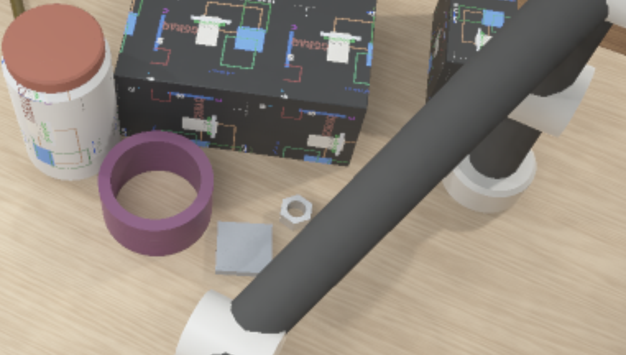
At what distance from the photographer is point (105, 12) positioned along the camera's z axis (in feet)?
2.80

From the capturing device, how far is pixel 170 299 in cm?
70.3

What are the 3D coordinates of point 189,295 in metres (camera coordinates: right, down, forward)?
(-0.102, 0.098, 0.707)

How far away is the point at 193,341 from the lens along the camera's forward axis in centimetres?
57.2

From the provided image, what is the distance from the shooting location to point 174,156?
29.23 inches

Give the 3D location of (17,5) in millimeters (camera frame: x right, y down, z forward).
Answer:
(-290, -170, 828)

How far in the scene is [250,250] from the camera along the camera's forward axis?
0.73 m

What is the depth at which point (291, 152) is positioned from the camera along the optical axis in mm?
779

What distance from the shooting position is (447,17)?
2.651 ft

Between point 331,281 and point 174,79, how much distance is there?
0.773ft

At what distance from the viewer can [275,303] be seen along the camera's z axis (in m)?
0.57

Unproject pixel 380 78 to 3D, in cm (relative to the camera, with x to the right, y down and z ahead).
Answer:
(6.2, -9.4, 85.0)

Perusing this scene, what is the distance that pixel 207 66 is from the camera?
28.34 inches

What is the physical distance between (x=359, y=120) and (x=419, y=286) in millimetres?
149
